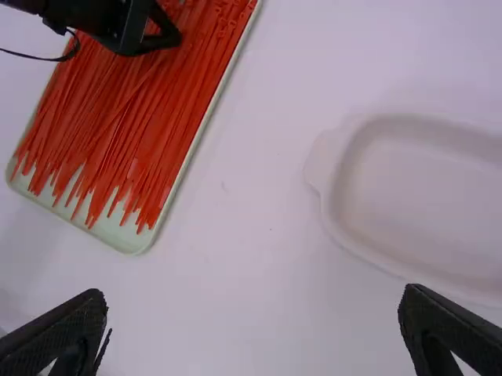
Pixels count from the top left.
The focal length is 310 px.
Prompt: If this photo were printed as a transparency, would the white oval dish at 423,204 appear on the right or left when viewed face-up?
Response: Right

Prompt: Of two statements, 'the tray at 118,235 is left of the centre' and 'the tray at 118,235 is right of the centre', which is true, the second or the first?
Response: The first

